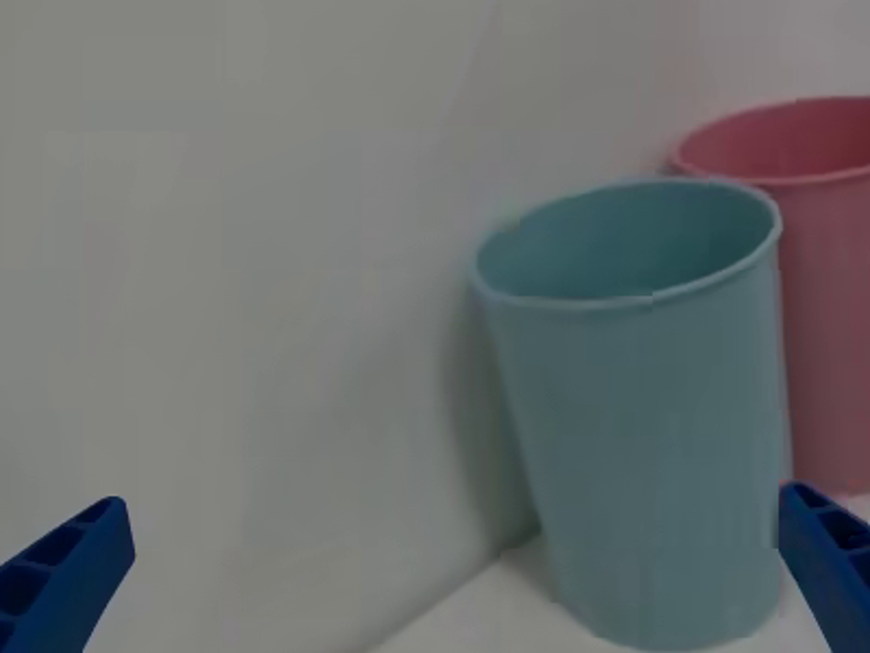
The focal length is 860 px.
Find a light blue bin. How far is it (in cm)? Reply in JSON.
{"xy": [644, 368], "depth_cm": 40.3}
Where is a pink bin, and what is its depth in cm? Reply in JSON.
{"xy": [866, 205], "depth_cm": 46.7}
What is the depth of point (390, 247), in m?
0.485
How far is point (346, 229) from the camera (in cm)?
46.8
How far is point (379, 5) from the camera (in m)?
0.450
